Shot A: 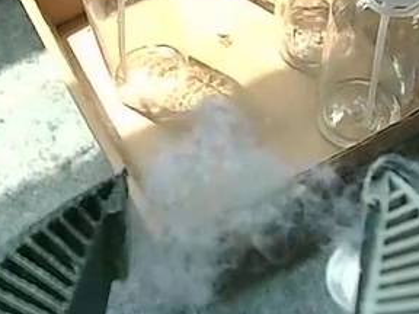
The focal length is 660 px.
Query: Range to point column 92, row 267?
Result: 11.3 centimetres
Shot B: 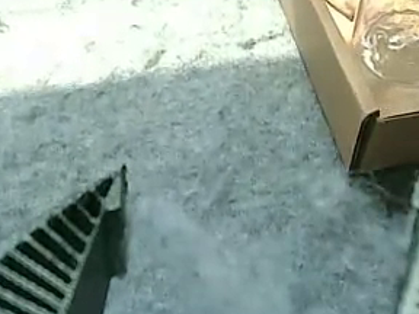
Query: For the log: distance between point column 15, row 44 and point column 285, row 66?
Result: 12.4 centimetres
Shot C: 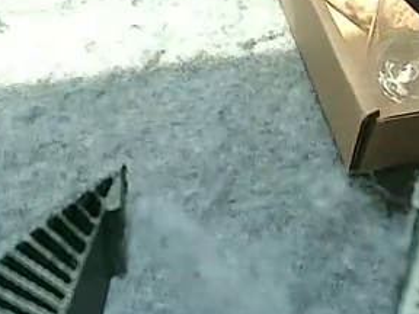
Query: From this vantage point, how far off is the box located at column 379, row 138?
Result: 23.4 centimetres
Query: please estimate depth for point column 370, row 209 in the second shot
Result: 25.0 centimetres
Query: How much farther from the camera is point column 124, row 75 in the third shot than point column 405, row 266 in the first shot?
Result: 18.1 centimetres
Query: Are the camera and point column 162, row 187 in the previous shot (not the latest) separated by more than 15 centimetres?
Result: yes
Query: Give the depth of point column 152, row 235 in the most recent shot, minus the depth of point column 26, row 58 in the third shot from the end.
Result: -7.7 centimetres
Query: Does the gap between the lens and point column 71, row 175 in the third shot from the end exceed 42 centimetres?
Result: no
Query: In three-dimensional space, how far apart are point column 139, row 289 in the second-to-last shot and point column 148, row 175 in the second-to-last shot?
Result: 4.5 centimetres
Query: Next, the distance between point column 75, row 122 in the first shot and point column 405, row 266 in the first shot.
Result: 23.0 centimetres
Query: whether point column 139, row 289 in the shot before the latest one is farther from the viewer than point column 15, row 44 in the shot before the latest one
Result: no
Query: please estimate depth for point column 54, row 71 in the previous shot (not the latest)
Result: 28.5 centimetres
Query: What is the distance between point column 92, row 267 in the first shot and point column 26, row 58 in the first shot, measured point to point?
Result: 23.4 centimetres
